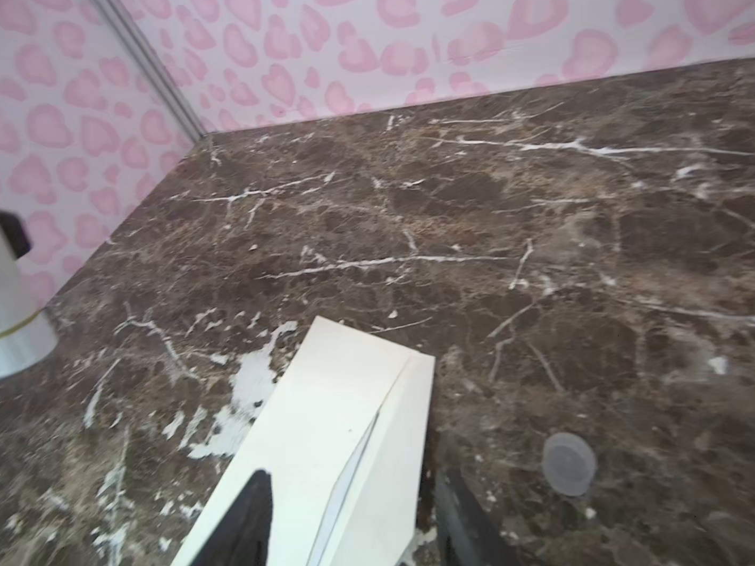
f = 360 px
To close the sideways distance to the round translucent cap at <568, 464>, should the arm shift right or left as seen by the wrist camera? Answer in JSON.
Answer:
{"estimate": "right"}
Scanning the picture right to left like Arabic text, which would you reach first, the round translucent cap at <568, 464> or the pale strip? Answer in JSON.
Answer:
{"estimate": "the round translucent cap"}
